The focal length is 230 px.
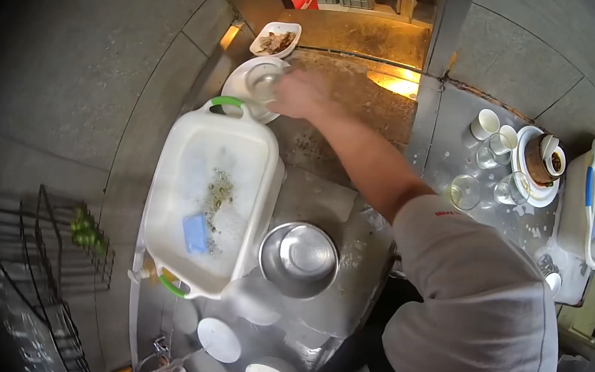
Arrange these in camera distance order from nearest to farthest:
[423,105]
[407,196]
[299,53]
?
[407,196] < [423,105] < [299,53]

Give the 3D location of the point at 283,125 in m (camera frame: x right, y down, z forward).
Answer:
(-0.040, -0.170, 0.621)

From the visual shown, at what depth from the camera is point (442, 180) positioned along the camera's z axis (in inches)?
18.89

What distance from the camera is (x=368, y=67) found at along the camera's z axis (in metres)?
0.569

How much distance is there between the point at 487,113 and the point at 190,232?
0.806m

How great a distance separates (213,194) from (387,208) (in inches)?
16.62

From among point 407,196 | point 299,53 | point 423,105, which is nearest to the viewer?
point 407,196

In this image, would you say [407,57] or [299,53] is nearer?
[407,57]

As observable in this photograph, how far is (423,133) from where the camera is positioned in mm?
508

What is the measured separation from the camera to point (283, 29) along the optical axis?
2.050ft

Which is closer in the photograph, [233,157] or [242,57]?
[233,157]

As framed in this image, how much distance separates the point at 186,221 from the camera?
1.802 feet

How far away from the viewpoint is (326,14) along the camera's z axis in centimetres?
64.1

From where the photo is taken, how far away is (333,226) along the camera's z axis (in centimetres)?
54.1

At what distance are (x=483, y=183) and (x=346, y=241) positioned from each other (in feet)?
1.280

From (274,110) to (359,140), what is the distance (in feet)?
0.574

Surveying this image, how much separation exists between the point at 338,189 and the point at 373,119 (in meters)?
0.203

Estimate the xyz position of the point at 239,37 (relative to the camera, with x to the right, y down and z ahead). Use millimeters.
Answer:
(-194, -469, 596)

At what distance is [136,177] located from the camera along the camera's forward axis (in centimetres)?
49.3

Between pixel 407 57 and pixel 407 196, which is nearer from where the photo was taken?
pixel 407 196

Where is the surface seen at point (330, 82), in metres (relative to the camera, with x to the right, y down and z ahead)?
(0.089, -0.288, 0.582)

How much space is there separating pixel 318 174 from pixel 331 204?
83 millimetres

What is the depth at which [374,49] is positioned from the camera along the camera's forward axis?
0.568m
